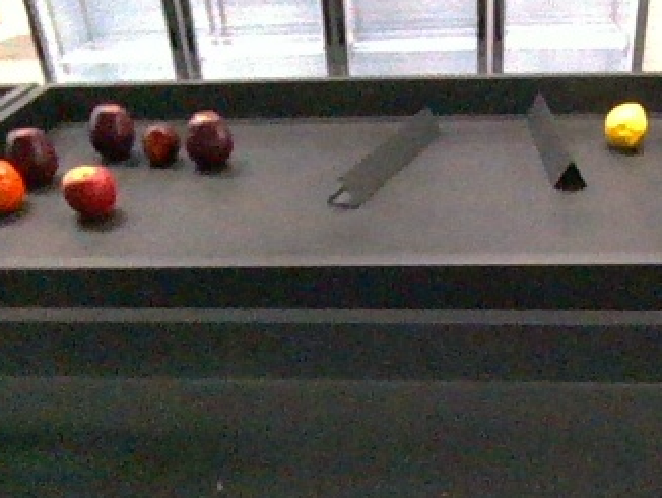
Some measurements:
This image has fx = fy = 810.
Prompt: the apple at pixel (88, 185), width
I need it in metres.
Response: 0.071

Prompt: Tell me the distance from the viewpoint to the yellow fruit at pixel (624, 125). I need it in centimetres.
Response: 132.1

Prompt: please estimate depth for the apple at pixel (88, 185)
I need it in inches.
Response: 44.8

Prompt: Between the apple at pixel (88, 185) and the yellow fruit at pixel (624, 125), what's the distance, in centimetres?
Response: 83.3

